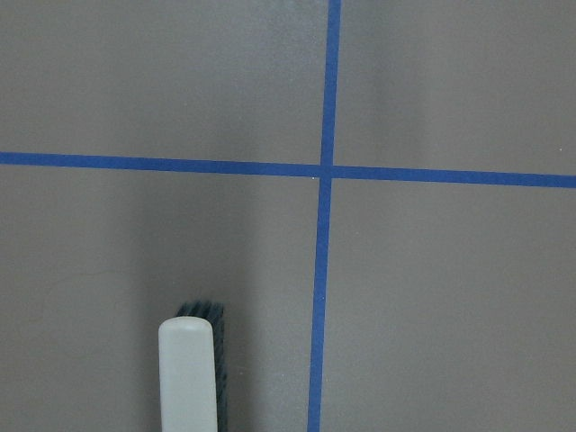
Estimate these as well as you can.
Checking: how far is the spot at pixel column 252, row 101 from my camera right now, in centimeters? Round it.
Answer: 34 centimeters.
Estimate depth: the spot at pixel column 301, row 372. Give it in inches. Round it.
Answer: 13 inches.
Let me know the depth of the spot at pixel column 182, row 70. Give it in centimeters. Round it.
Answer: 34 centimeters.
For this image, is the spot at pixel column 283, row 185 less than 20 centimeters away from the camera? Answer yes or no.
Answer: No.
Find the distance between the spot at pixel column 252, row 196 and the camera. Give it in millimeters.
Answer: 339 millimeters.
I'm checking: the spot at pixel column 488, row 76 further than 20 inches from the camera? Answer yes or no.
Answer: No.
